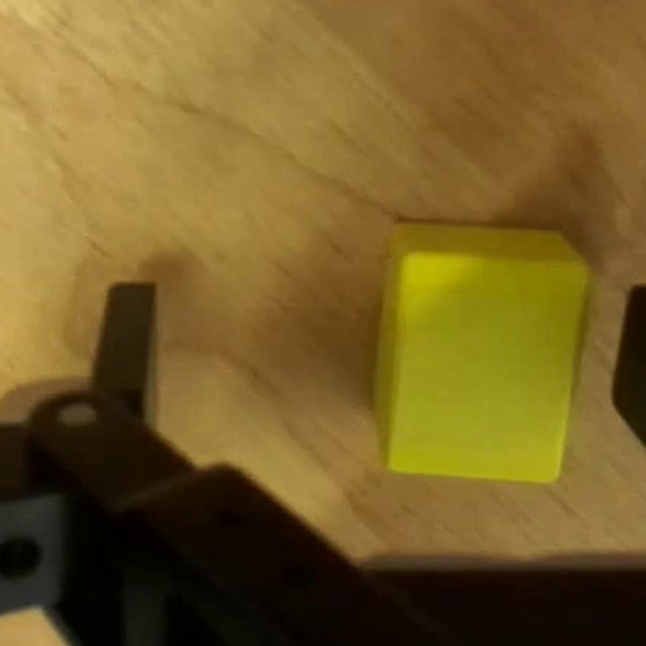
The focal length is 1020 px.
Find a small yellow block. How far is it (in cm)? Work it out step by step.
Position in the image: (484, 356)
Endpoints: (467, 478), (492, 227)
Apparent span = sqrt((492 - 467)^2 + (478 - 227)^2) = 252 px
Real span: about 4.1 cm
Depth = focal length * real span / apparent span = 1020 * 4.1 / 252 = 16.6 cm
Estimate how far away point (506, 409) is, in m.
0.161
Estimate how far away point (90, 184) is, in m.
0.177
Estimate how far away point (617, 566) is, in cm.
9.6
